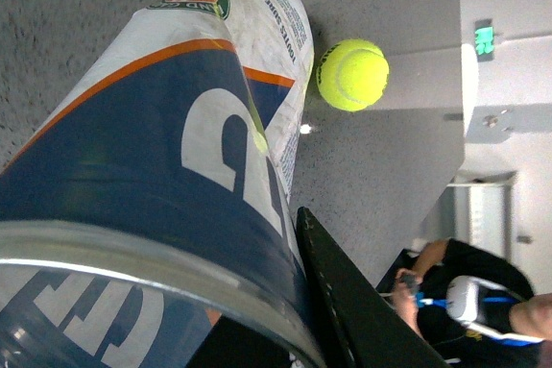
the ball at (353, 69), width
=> about 67 mm
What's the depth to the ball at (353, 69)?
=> about 341 mm
